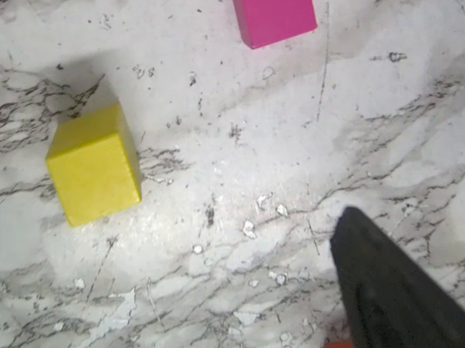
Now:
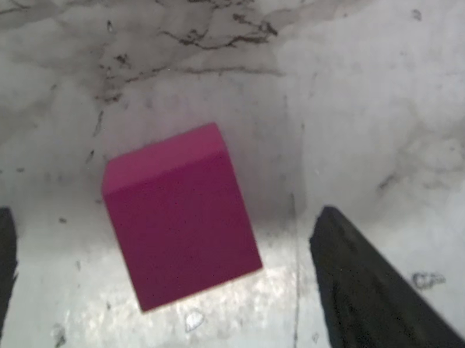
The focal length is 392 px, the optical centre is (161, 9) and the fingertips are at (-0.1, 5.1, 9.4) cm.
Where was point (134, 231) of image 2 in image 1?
[249, 4]
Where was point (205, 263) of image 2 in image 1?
[286, 26]
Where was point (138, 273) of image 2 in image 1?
[252, 26]
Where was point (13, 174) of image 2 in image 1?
out of view
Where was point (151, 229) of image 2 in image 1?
[261, 3]
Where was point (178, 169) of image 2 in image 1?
out of view
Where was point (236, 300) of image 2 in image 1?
[292, 62]
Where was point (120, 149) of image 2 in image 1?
out of view
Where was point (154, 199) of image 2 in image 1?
out of view
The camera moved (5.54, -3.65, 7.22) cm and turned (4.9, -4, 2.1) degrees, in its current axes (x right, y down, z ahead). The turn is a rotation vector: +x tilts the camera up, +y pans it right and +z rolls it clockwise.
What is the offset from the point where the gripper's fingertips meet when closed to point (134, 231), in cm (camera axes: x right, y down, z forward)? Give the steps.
Match in image 1: (249, 4)
Lens distortion: small
With the camera's turn undone = (249, 4) rotated by (-4.9, 4, -2.1) degrees = (279, 34)
Shift in y = 34 − 231 = -197 px
Pixels from centre = 34 − 9 = 25 px
Depth = (focal length × move down − pixels from centre × move ahead) ÷ shift = (392 × (-3.65) − 25 × 7.22) ÷ (-197) = (-1430.8 − 180.5) ÷ (-197) = -1611.3 ÷ (-197) = 8.2 cm
Right of the camera ≈ -0.6 cm
Down from the camera ≈ 4.3 cm
From the fingertips = (right, down, depth) − fingertips = (-0.6, 4.3, 8.2) − (-0.1, 5.1, 9.4) = (-0.5, -0.8, -1.2) cm
If I closed now, would that point be between the fingertips? maybe
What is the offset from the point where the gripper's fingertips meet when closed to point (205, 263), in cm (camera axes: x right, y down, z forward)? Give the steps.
Match in image 1: (286, 26)
Lens distortion: small
With the camera's turn undone = (286, 26) rotated by (-4.9, 4, -2.1) degrees = (319, 55)
Shift in y = 55 − 263 = -208 px
Pixels from centre = 55 − 9 = 46 px
Depth = (focal length × move down − pixels from centre × move ahead) ÷ shift = (392 × (-3.65) − 46 × 7.22) ÷ (-208) = (-1430.8 − 332.12) ÷ (-208) = -1762.92 ÷ (-208) = 8.5 cm
Right of the camera ≈ 0.9 cm
Down from the camera ≈ 5.1 cm
From the fingertips = (right, down, depth) − fingertips = (0.9, 5.1, 8.5) − (-0.1, 5.1, 9.4) = (1.0, 0.0, -0.9) cm
If I closed now, would that point be between the fingertips? yes
